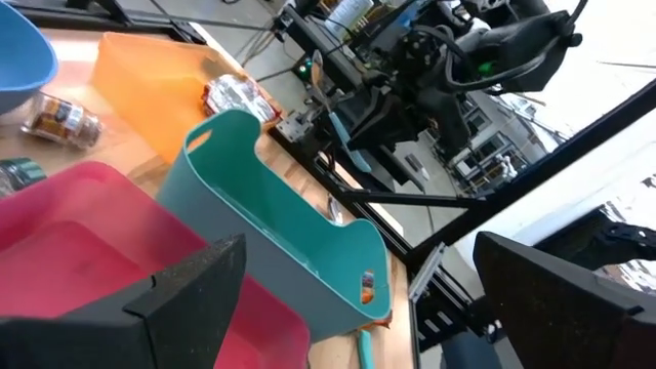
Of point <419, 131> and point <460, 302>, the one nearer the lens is point <419, 131>.
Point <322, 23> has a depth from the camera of 135.4 cm.
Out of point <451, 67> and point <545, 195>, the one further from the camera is point <545, 195>.
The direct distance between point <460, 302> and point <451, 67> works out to 67.9 cm.
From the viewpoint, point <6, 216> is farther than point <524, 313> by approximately 14.2 cm.
